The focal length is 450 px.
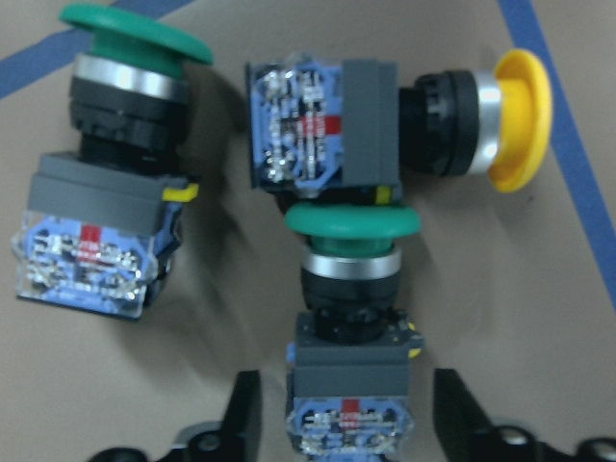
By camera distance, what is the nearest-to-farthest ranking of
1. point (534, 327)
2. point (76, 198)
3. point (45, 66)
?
1. point (76, 198)
2. point (45, 66)
3. point (534, 327)

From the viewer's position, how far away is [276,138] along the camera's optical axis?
115mm

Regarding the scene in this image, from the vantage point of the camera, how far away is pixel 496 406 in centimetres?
16.2

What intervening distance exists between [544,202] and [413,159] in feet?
0.197

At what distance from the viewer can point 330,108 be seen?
0.114 metres

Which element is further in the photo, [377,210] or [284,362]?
[284,362]

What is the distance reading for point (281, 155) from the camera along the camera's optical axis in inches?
4.57

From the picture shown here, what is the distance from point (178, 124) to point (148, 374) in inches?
3.41

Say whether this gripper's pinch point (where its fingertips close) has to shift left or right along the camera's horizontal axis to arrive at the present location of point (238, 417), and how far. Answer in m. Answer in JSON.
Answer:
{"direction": "left", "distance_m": 0.032}

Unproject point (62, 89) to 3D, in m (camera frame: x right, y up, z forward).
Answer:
(-0.077, 0.045, 0.139)

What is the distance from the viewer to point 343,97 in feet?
0.372

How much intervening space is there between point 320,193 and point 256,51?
0.054 m

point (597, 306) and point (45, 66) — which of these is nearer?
point (45, 66)

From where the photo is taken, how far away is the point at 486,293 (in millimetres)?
156

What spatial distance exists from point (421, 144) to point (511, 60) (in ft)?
0.116

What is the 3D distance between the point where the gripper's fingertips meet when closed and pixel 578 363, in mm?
86

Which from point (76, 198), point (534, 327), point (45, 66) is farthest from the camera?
point (534, 327)

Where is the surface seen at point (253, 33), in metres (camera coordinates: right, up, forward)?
(-0.018, 0.062, 0.139)

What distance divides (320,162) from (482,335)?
9.0cm

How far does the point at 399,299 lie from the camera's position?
15.4cm

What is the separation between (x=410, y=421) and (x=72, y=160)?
4.60 inches

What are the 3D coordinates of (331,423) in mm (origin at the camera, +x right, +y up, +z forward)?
(6, -54, 127)

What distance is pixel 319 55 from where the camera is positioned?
14.1 cm

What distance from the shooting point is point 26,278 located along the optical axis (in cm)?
11.7

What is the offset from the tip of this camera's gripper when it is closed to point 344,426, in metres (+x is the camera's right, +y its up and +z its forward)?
(-0.003, 0.002, -0.033)
